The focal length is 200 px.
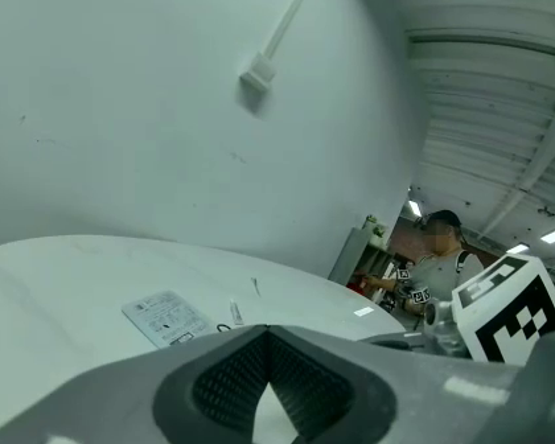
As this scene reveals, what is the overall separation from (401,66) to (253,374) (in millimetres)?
1734

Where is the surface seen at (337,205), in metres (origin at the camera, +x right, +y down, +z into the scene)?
(0.324, -0.089, 1.057)

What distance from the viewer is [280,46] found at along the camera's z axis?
54.2cm

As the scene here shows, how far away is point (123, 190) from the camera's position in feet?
1.384

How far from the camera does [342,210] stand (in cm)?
111.5

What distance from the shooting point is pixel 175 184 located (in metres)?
0.507

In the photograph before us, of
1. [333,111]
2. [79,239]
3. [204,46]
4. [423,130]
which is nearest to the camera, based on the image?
[79,239]

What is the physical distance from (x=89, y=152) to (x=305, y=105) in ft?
2.322

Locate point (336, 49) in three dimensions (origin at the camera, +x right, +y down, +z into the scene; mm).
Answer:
(260, -730, 685)

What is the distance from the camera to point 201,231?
609 millimetres

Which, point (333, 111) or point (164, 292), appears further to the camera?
point (333, 111)

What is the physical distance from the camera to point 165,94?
0.407 m

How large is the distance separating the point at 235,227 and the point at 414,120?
176.8 centimetres

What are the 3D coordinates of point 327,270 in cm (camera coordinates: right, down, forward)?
(32.0, 30.8, 124.6)

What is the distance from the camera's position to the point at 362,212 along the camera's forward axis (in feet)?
4.227

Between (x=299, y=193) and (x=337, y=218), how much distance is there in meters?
0.380

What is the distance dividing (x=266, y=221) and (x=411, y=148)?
162.1cm

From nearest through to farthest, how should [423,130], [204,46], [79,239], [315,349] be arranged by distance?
[315,349]
[79,239]
[204,46]
[423,130]

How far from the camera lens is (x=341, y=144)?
2.984ft

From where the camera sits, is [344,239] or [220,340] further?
[344,239]

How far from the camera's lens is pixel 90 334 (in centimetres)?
16.9

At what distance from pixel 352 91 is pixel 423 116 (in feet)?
4.444

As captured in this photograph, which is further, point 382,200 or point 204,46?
point 382,200
